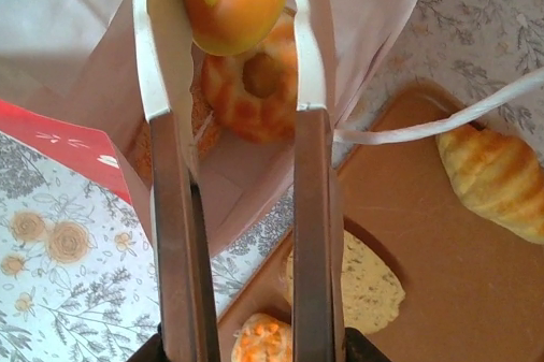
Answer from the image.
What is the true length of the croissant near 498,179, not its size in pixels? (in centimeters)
11.4 centimeters.
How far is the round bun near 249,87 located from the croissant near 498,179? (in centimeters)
23.2 centimeters.
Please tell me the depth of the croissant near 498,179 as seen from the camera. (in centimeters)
36.5 centimeters.
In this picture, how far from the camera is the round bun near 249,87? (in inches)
13.1 inches.
